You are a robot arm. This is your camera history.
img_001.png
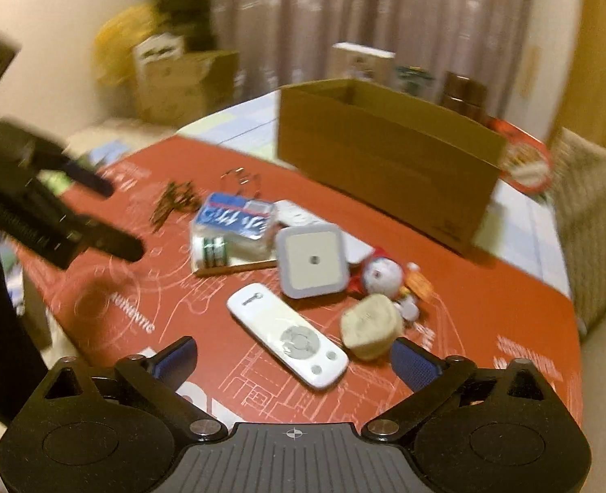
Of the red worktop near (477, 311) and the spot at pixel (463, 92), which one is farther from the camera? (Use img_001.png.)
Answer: The spot at pixel (463, 92)
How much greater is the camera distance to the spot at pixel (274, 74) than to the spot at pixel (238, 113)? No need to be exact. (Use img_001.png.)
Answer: 999 mm
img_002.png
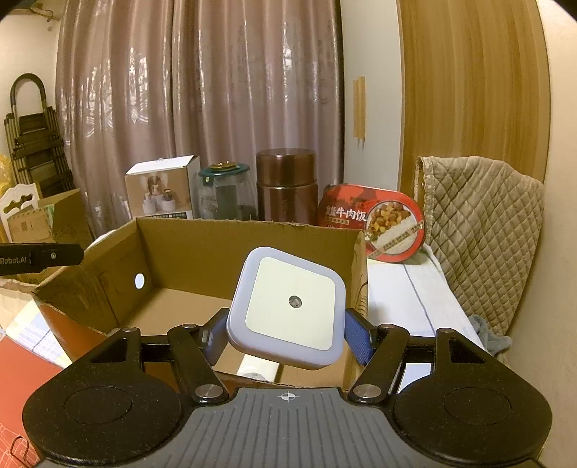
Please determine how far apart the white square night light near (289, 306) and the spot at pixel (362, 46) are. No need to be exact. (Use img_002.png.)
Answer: 936 mm
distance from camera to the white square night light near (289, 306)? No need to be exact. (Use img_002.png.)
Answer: 124 mm
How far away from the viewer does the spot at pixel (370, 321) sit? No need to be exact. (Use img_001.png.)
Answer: 231 mm
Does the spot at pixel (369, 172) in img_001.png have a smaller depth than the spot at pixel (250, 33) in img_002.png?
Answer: Yep
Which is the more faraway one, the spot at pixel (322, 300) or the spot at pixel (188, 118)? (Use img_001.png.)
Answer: The spot at pixel (188, 118)
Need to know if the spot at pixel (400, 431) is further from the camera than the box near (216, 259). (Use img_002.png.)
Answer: Nope
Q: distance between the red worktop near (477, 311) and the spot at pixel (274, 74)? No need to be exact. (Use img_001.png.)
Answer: 1819 mm
